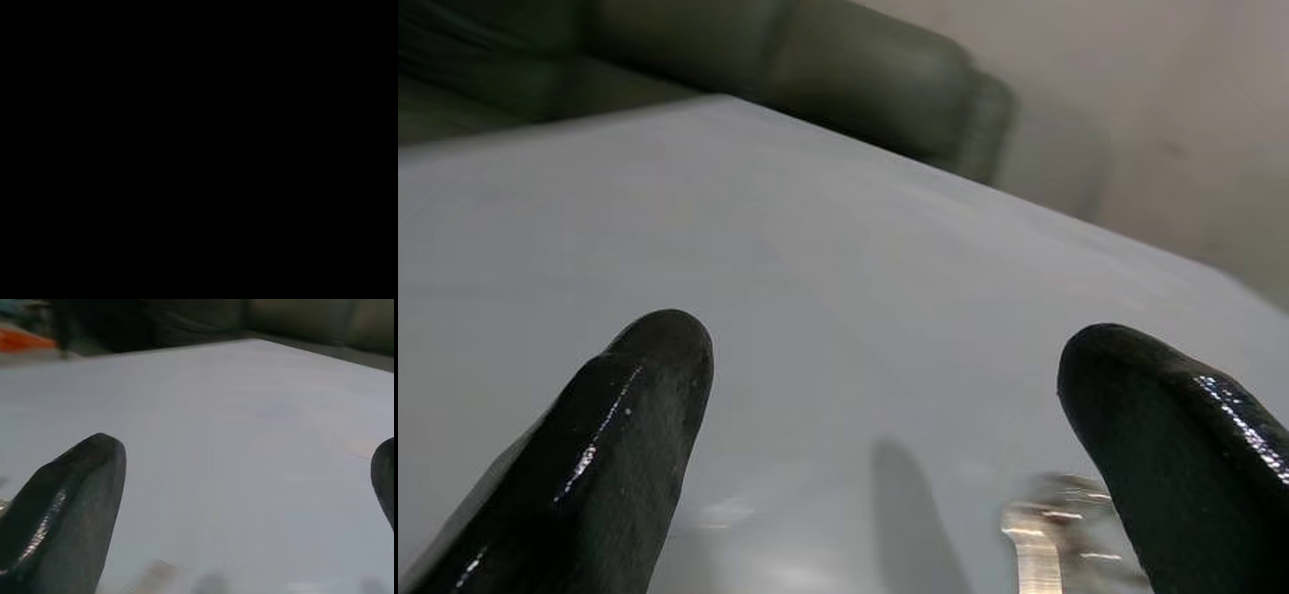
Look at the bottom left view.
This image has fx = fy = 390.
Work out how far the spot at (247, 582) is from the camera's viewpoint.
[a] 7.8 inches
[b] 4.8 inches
[a] 7.8 inches
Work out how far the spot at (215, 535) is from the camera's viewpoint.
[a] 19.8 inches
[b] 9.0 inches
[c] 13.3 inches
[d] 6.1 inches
[b] 9.0 inches
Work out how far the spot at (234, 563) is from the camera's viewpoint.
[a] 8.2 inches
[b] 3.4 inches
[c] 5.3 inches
[a] 8.2 inches
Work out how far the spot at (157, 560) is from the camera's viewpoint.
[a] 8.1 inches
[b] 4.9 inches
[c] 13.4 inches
[a] 8.1 inches
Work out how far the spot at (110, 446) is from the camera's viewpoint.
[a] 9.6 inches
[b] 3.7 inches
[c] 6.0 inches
[b] 3.7 inches
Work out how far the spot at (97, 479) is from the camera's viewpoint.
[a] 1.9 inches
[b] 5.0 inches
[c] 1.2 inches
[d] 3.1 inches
[d] 3.1 inches
